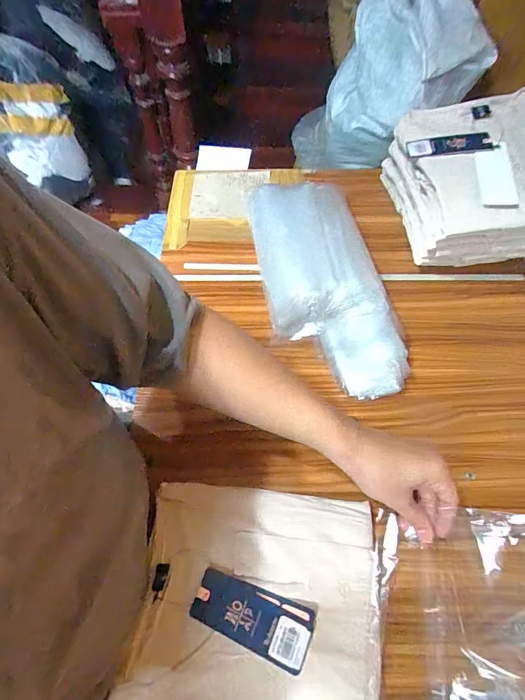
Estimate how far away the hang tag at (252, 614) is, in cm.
38.1
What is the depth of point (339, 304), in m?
0.547
